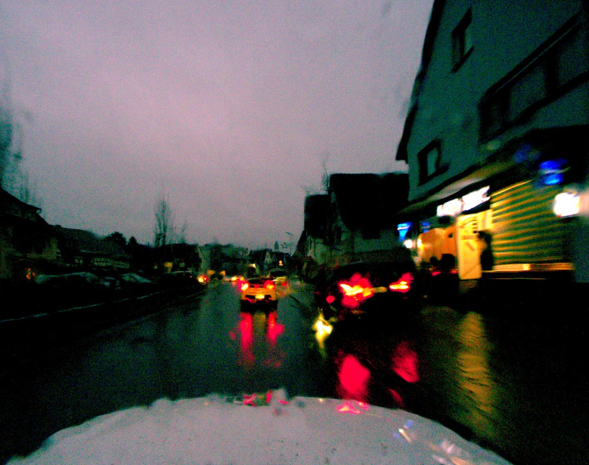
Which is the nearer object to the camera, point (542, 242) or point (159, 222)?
point (542, 242)

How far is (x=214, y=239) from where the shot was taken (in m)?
54.1

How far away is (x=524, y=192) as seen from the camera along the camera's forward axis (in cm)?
888

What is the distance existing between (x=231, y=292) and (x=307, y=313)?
14.2ft

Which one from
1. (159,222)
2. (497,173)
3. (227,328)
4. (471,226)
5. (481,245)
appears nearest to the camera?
(227,328)

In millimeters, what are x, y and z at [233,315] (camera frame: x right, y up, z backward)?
(-2307, -3040, -11782)

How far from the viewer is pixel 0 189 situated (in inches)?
280

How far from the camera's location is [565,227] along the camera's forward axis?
767 cm

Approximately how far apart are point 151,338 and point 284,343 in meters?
3.19

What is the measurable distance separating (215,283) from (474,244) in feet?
148

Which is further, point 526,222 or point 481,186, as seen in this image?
point 481,186

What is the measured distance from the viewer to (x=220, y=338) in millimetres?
7400

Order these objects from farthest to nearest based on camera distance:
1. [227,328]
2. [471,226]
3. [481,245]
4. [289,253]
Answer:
[289,253], [471,226], [481,245], [227,328]

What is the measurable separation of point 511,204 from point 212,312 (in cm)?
995

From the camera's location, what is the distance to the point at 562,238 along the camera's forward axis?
25.0ft

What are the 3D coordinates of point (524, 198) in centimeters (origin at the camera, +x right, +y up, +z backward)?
(533, 72, -890)

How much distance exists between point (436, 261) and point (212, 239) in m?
44.9

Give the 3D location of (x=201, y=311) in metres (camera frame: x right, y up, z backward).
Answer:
(-3.92, -3.23, -13.03)

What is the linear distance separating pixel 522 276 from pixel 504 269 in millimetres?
816

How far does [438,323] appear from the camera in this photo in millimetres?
8657

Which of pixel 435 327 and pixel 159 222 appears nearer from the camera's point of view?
pixel 435 327

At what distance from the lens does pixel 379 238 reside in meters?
27.4

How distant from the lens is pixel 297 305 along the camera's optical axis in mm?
15276
